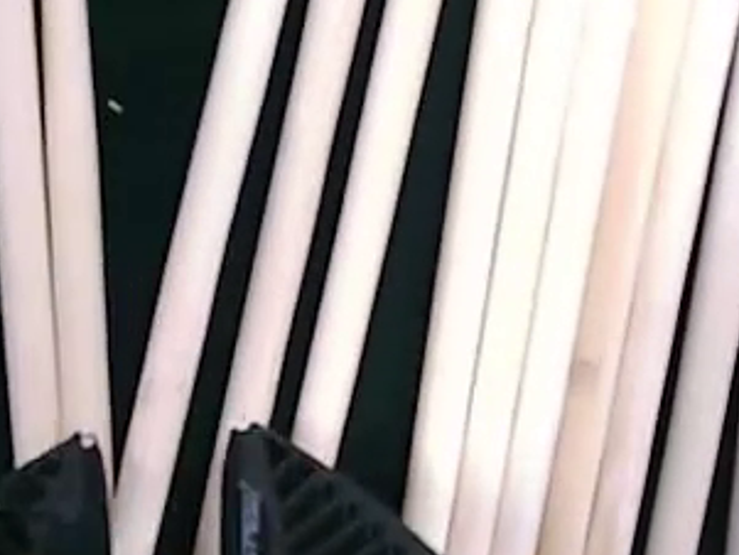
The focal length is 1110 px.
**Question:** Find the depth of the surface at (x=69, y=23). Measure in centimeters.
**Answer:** Somewhere near 11.7 centimeters.

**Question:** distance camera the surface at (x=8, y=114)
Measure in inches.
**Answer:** 4.6 inches from the camera.

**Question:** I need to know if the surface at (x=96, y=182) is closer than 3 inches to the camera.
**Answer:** No

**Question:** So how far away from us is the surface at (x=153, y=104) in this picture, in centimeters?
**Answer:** It's 12.1 centimeters away.

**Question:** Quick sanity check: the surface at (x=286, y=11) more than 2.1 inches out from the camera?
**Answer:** Yes

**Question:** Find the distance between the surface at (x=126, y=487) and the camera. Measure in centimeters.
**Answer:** The surface at (x=126, y=487) sits about 12.9 centimeters away.

